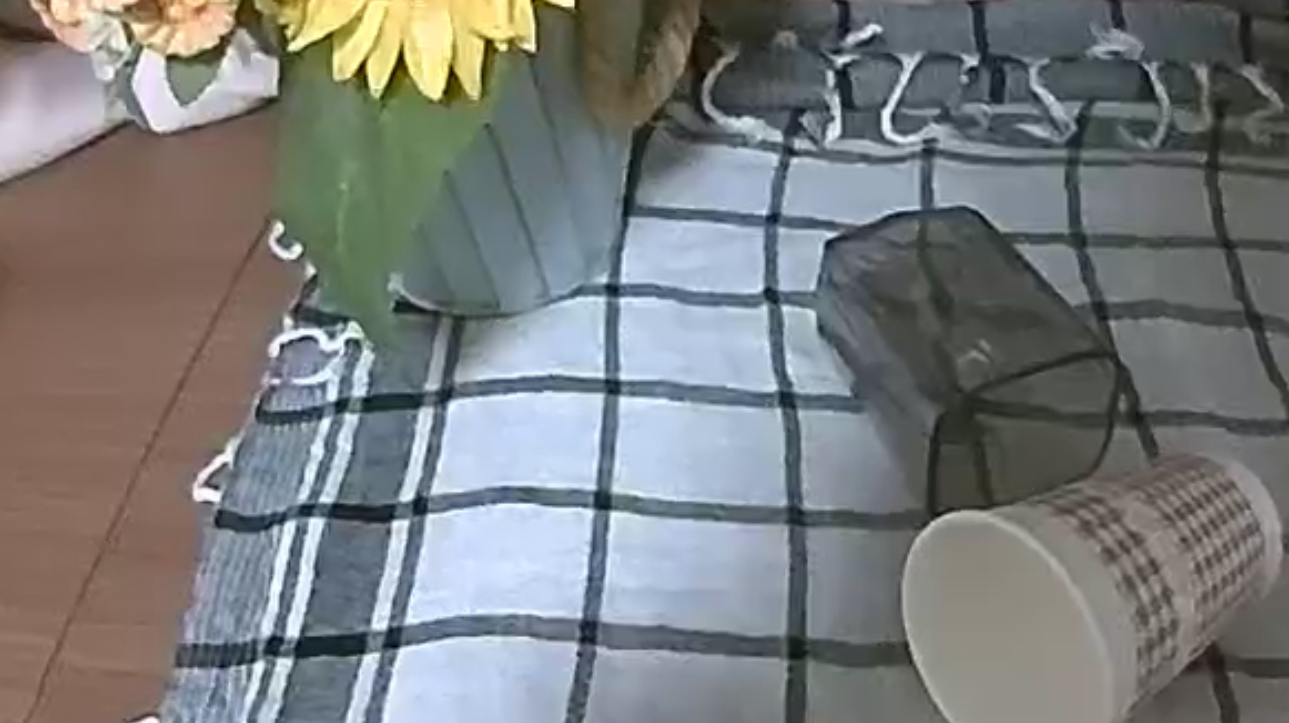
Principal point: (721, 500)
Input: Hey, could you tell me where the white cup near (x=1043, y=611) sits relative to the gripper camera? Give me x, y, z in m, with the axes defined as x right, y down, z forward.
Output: [0.079, 0.021, 0.322]
